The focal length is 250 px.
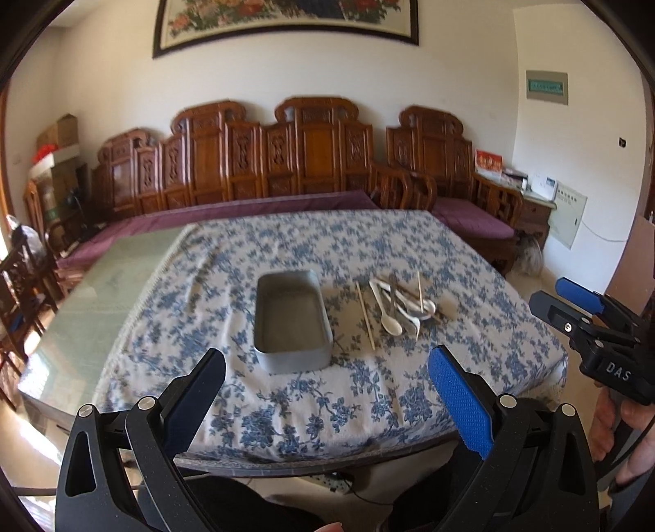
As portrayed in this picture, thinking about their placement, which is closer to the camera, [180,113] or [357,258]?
[357,258]

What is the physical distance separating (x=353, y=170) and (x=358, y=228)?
0.846 metres

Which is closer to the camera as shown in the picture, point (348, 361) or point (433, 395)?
point (433, 395)

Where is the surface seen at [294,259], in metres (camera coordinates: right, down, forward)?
(-0.087, -0.050, 0.658)

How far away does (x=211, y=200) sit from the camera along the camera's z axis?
1.440 meters

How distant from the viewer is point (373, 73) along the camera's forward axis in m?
1.230

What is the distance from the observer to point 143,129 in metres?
1.161

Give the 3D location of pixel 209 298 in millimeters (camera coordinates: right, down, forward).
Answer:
(-265, 46, 522)

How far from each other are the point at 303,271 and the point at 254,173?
1171 mm

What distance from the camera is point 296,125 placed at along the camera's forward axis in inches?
52.67

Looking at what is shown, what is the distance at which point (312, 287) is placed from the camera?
1.764 feet

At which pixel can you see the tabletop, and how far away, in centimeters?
(286,409), 32.5 centimeters

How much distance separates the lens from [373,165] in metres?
1.430

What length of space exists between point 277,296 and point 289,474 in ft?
1.210

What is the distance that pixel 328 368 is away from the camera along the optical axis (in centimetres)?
38.9

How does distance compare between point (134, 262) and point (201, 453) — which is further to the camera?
point (134, 262)

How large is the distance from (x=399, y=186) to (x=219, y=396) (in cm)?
113.6

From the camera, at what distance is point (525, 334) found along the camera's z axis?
42.7 cm
